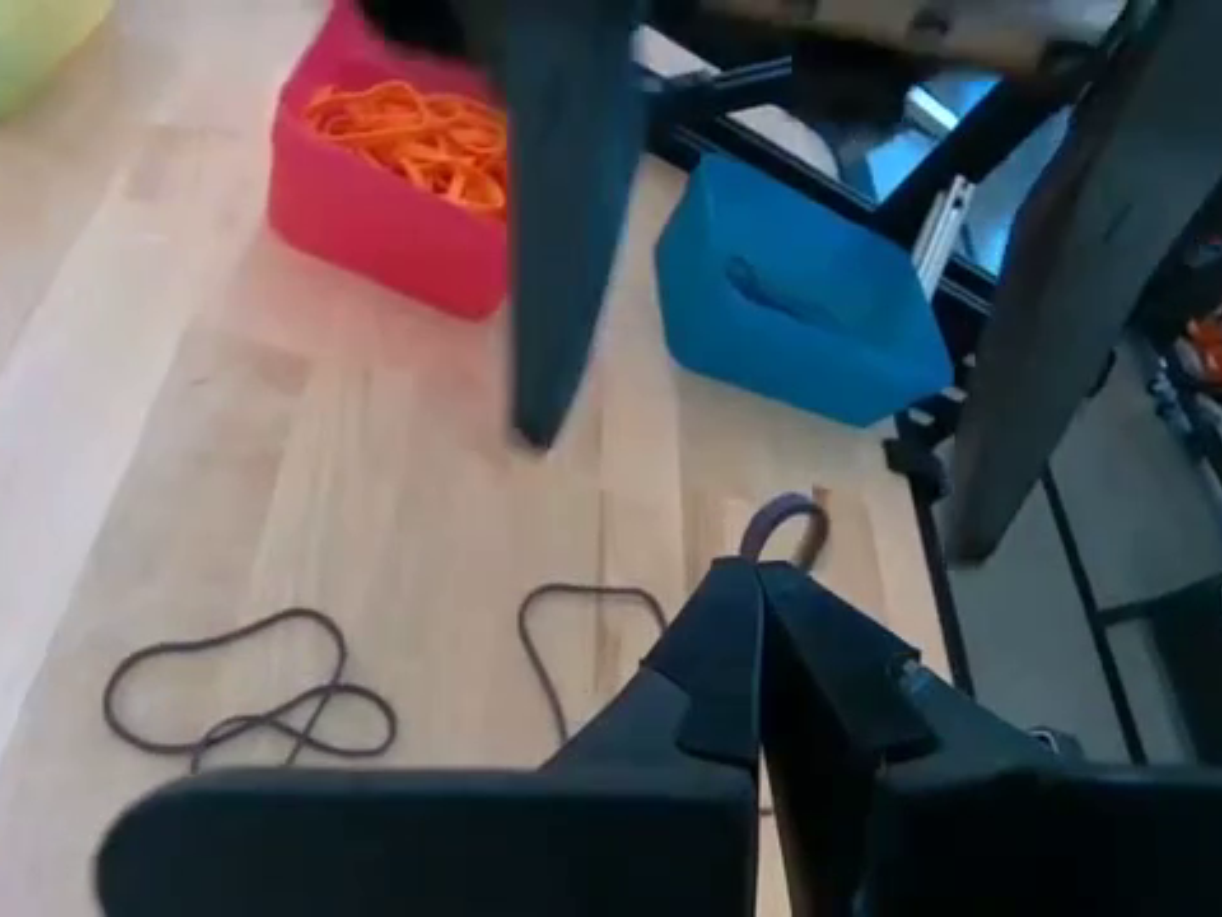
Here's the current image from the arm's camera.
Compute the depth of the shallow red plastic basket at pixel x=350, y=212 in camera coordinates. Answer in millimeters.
358 millimeters
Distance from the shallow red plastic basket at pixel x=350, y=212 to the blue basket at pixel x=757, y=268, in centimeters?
29.6 centimeters
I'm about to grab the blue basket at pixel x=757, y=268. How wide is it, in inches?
7.9 inches
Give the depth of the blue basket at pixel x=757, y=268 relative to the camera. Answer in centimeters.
57.6 centimeters
